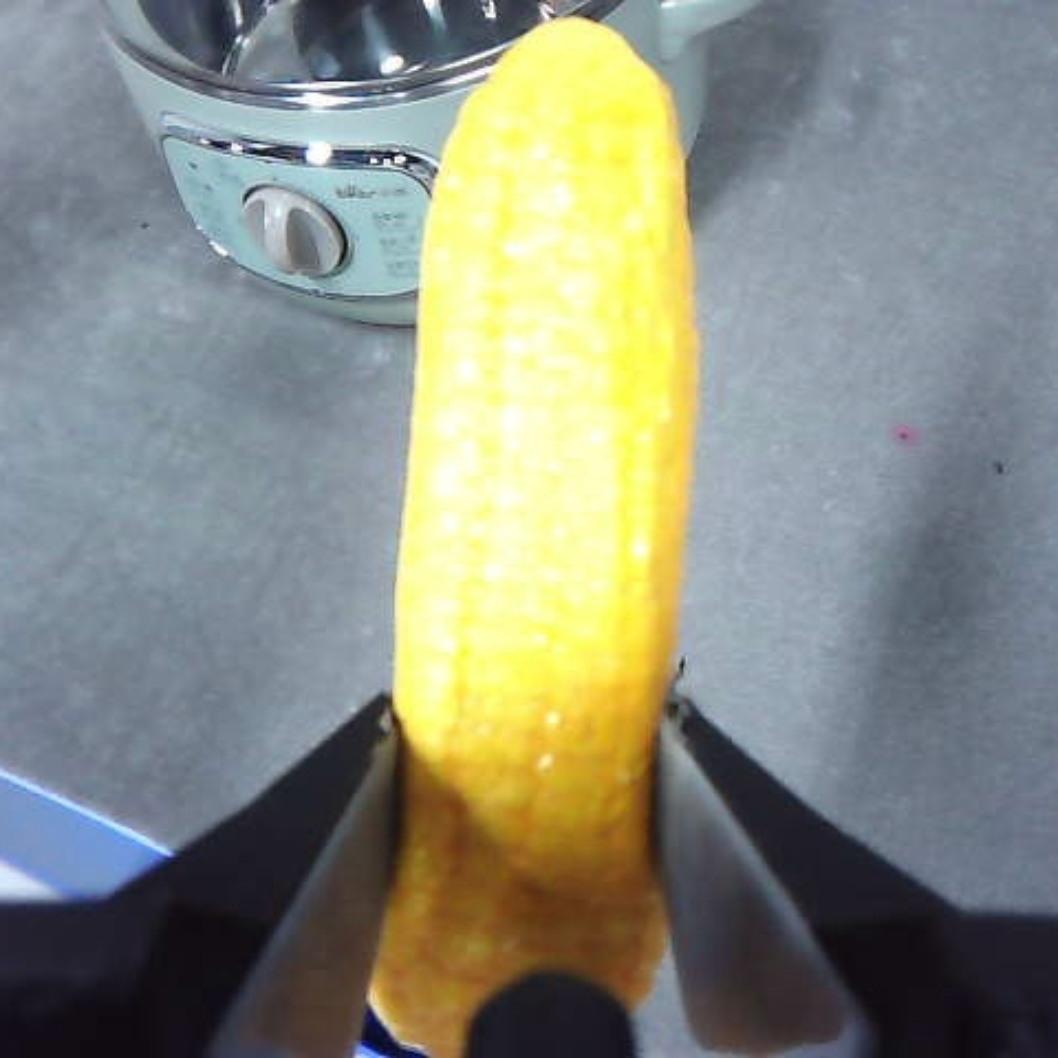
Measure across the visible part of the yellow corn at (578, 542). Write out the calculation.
Real span ≈ 3.4 cm
Edges: (401, 531), (685, 549)
Span in pixels = √((685 - 401)² + (549 - 531)²) = 285 px
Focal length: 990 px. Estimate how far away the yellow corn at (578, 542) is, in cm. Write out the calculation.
Distance from the camera = focal length × real span / span in pixels = 990 × 3.4 / 285 = 11.8 cm
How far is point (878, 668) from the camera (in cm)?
35.9
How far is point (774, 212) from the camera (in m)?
0.45
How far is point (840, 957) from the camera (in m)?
0.07
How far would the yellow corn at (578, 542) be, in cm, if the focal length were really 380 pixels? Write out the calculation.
Distance from the camera = focal length × real span / span in pixels = 380 × 3.4 / 285 = 4.5 cm
